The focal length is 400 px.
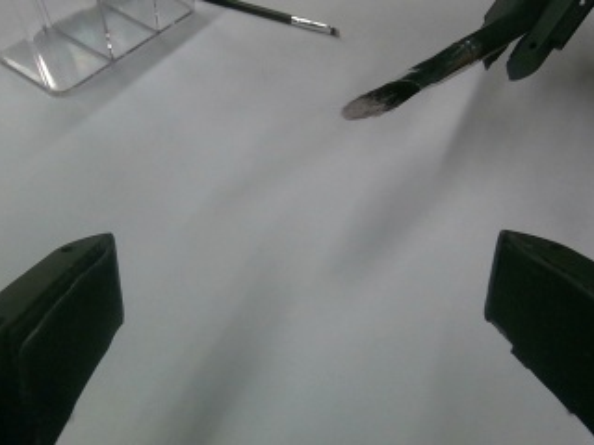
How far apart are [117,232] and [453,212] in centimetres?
17.3

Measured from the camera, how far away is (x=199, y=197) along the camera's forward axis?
0.199 m

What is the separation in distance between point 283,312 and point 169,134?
4.63 inches

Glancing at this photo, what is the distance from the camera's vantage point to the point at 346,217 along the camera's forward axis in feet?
0.686

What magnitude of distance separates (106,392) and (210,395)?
0.039 m

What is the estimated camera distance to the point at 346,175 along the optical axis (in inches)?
8.85

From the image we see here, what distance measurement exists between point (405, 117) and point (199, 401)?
0.667 ft

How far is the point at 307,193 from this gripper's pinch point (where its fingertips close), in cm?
10.3

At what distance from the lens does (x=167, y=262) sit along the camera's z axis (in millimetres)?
177

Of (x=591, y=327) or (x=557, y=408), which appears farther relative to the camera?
(x=557, y=408)

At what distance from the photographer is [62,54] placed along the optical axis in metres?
0.205

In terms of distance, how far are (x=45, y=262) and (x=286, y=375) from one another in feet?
0.365

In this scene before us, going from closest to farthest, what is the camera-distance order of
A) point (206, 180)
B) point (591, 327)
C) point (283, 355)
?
point (591, 327), point (283, 355), point (206, 180)

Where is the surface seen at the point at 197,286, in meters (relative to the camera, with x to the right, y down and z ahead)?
(-0.044, 0.028, 0.174)

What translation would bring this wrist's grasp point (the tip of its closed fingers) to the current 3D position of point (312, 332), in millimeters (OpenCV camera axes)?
(6, 40, 60)

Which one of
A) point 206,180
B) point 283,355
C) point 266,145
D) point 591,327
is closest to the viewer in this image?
point 591,327

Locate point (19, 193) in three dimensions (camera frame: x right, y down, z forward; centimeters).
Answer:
(-13.4, -1.4, 18.2)

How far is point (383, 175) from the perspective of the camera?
230 millimetres

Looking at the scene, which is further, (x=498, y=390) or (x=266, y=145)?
(x=266, y=145)

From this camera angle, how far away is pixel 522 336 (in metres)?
0.087

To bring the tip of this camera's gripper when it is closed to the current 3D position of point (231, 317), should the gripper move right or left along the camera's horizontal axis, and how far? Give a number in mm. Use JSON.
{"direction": "left", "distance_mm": 29}

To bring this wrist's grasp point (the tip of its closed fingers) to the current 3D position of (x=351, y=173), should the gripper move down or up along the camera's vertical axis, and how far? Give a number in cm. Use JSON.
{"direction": "up", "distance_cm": 3.4}

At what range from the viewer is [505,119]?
27.6 centimetres

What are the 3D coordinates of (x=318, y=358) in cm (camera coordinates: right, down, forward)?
(0.8, 5.6, 16.7)

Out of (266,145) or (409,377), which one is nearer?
(409,377)

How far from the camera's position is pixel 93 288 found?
77 millimetres

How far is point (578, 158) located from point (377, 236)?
0.155 metres
